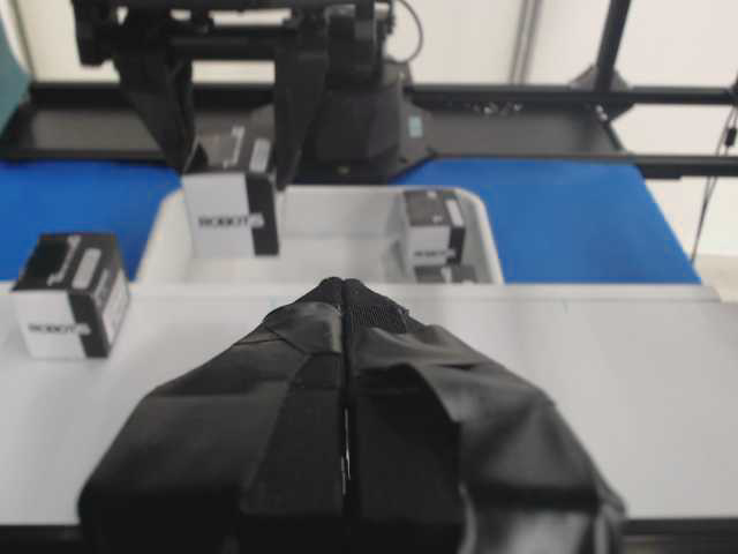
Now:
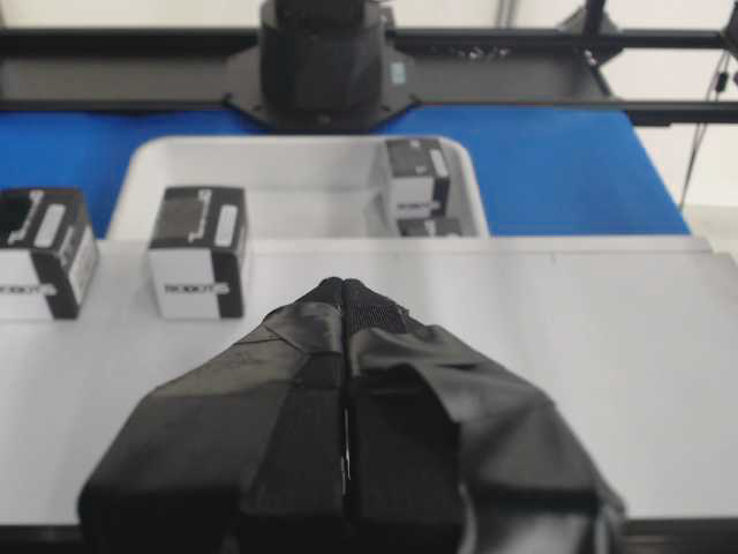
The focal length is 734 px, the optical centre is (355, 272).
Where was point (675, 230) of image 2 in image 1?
[685, 280]
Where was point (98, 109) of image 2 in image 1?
[127, 158]
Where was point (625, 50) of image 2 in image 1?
[635, 105]
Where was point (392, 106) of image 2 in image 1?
[410, 158]
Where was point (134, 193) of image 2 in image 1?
[161, 239]
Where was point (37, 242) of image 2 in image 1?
[74, 284]
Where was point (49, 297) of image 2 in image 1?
[83, 336]
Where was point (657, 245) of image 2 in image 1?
[668, 293]
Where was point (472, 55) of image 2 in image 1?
[486, 110]
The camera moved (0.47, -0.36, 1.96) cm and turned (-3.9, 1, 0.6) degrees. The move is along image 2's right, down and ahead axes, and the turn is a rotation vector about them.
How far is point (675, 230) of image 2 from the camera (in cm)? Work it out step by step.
Match in image 1: (685, 280)
Lens distortion: small
With the camera's turn undone = (685, 280) rotated by (3.9, -1, -0.6) degrees = (670, 227)
Shift in x = 670 - 675 = -5 px, too small to triangulate
Depth ≈ 66.1 cm
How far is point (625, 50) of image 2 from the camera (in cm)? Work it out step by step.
Match in image 1: (635, 105)
Lens distortion: small
With the camera's turn undone = (635, 105) rotated by (3.9, -1, -0.6) degrees = (623, 50)
Shift in x = 623 - 625 = -2 px, too small to triangulate
Depth ≈ 95.7 cm
